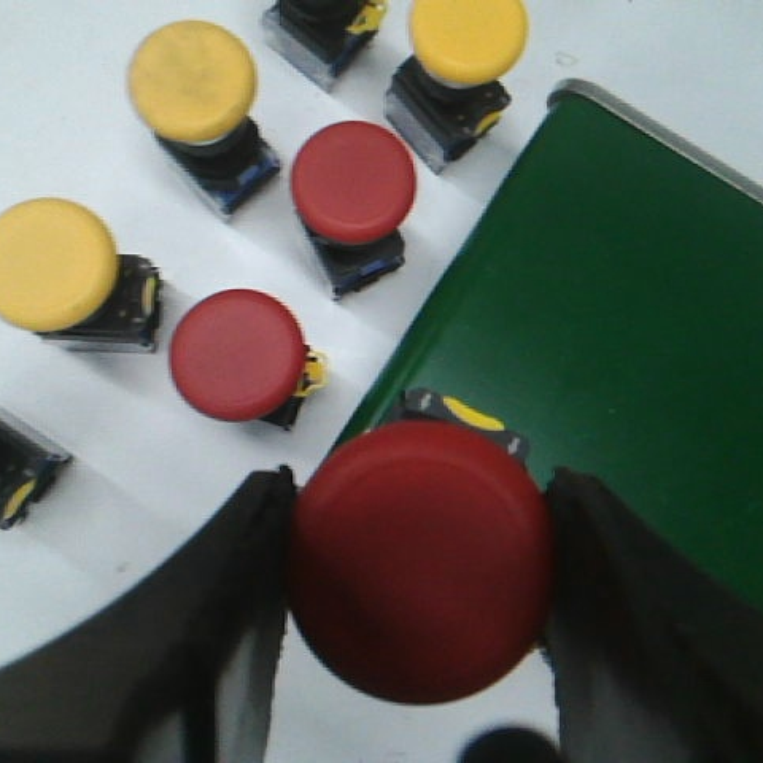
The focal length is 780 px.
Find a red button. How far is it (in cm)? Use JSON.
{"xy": [422, 555], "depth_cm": 11.0}
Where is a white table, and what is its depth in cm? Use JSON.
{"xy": [7, 94], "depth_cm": 30.3}
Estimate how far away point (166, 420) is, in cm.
28.9
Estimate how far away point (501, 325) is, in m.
0.236
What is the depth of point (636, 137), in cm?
25.0
